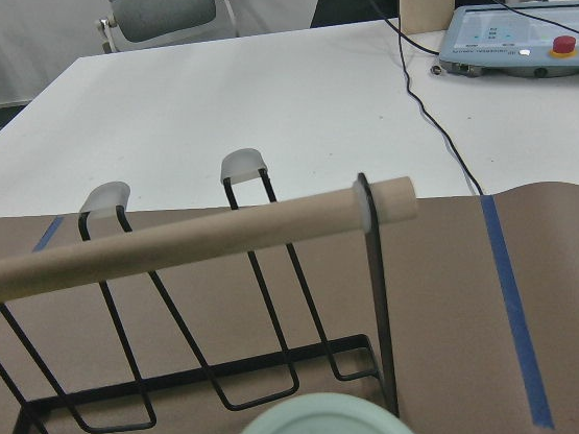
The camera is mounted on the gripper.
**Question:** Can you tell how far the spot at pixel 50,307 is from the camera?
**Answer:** 15.5 inches

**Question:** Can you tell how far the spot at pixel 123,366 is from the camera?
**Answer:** 13.3 inches

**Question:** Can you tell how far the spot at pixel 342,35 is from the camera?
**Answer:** 38.7 inches

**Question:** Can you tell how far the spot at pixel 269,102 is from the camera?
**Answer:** 32.4 inches

